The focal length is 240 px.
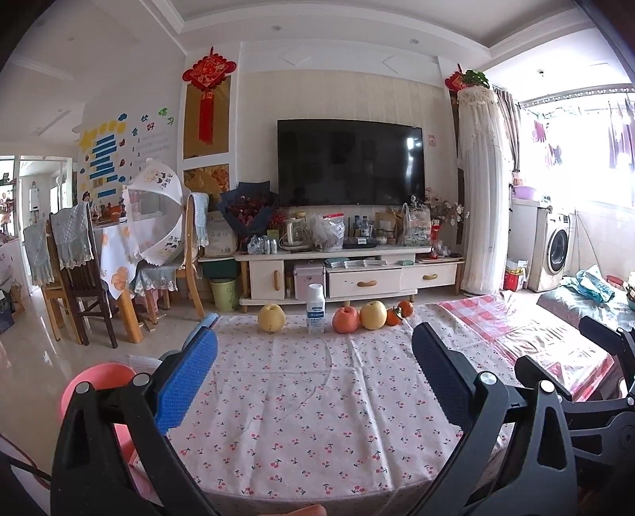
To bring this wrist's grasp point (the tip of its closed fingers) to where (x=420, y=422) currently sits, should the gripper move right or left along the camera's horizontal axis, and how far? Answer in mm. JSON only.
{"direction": "right", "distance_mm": 187}

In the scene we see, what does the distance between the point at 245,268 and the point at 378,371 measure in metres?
1.364

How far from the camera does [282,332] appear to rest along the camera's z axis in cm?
66.5

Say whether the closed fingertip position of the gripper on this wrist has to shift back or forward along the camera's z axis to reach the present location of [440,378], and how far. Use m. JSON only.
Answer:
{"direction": "back", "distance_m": 0.052}

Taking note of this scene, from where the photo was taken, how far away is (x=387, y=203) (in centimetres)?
189.4

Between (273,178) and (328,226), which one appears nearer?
(328,226)

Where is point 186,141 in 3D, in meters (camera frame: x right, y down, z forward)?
(-1.070, -0.995, 1.672)

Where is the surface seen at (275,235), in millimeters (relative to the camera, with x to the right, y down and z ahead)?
(-281, -170, 1752)

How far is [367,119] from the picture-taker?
5.789ft

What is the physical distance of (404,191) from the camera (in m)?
1.878

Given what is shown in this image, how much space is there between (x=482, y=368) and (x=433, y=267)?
4.848 feet

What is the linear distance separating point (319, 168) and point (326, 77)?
0.868 metres

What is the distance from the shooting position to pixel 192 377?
0.266 ft

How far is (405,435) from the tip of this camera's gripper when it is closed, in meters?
0.343

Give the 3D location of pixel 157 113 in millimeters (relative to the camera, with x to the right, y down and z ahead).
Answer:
(-1436, -1337, 1589)

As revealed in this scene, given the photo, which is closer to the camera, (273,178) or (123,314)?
(123,314)

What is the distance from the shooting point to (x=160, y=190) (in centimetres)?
119.0

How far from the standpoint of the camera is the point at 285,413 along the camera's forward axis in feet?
1.222

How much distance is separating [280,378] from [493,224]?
6.384 ft

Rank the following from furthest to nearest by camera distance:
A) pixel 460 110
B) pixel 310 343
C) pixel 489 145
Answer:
pixel 460 110 → pixel 489 145 → pixel 310 343

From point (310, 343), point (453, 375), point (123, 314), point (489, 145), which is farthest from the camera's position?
point (489, 145)

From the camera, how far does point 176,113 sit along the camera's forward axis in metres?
1.608

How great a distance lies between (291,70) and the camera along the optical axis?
1608 millimetres

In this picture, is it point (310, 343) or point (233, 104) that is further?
point (233, 104)

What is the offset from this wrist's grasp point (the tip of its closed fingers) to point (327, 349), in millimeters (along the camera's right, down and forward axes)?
(35, 192, 449)

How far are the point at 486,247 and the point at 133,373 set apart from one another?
220.0cm

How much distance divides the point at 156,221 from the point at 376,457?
5.612 feet
